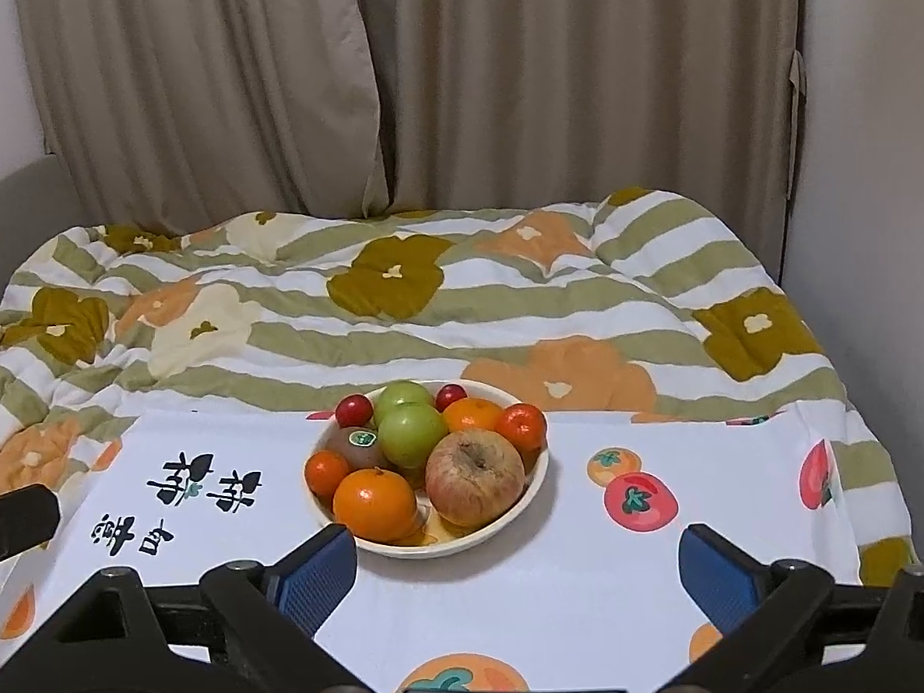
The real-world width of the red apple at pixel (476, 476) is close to 7cm.
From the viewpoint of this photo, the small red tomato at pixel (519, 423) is 45cm away.
